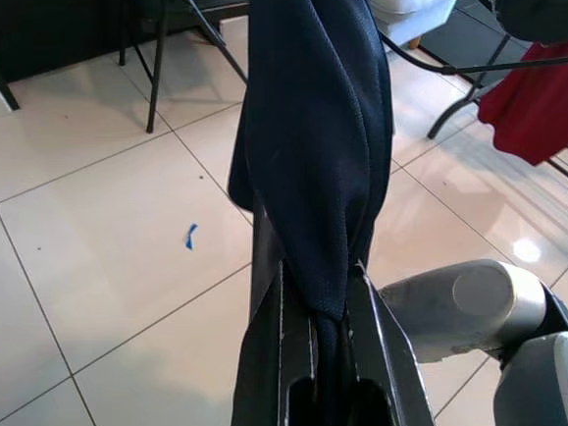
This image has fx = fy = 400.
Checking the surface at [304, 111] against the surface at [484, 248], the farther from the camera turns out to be the surface at [484, 248].
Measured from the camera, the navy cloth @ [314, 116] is 9cm away.
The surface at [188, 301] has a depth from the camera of 93cm.
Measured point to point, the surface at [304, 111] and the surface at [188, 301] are 89cm apart.
